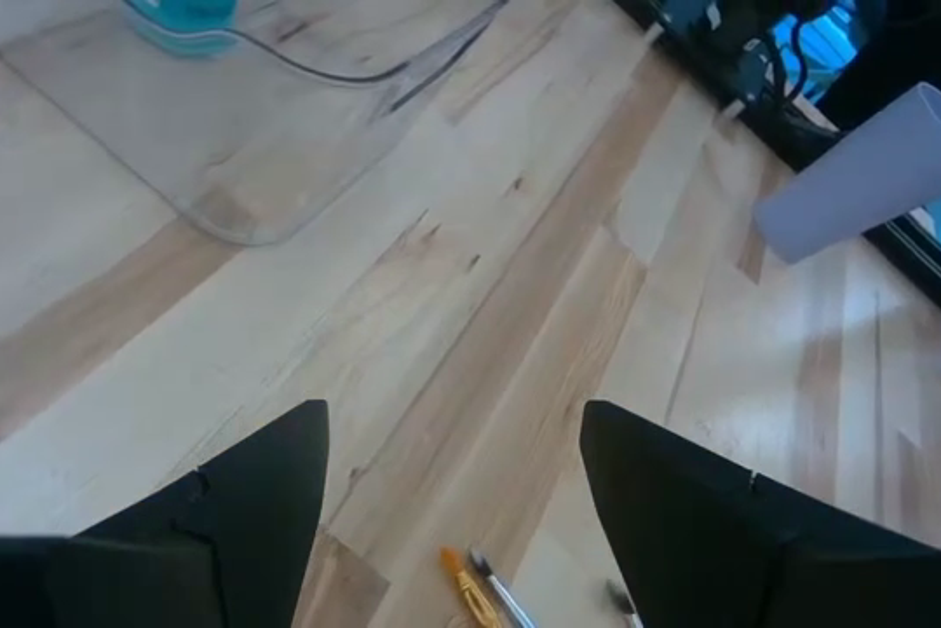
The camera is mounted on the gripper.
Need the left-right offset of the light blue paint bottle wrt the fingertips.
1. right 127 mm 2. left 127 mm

2

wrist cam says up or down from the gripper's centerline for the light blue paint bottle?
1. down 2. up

2

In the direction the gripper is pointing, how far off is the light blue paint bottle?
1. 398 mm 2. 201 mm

2

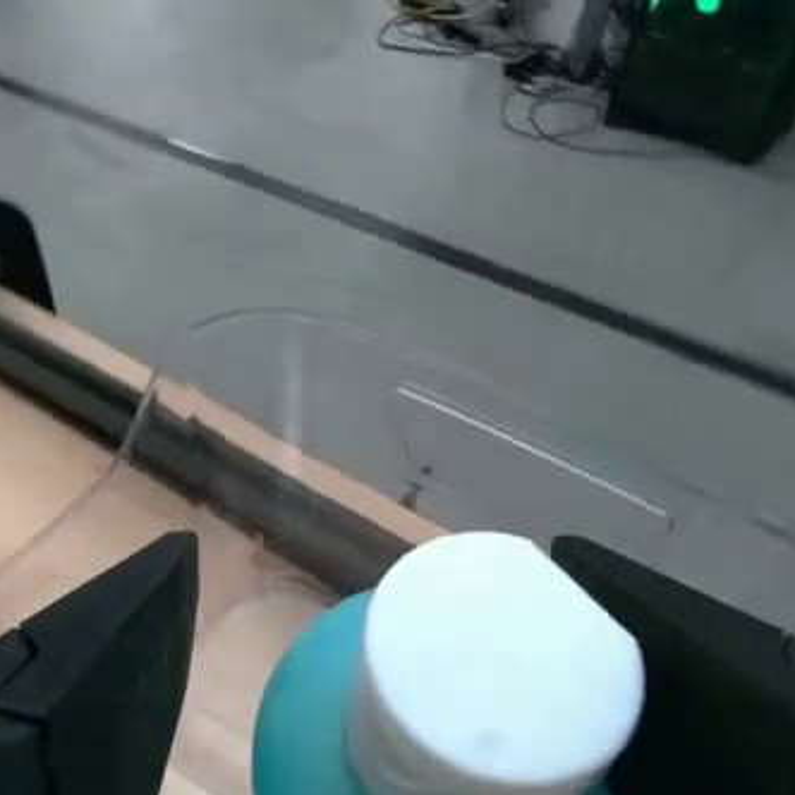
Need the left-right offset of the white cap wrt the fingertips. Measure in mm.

right 7 mm

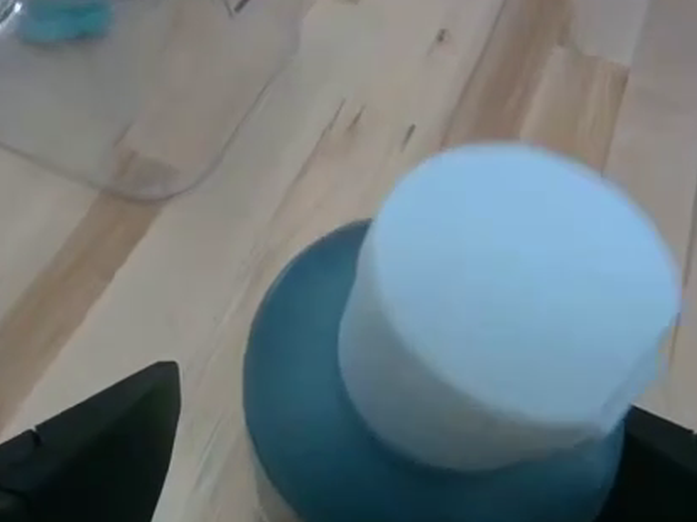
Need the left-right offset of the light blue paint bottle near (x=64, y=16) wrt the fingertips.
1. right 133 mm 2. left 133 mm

2

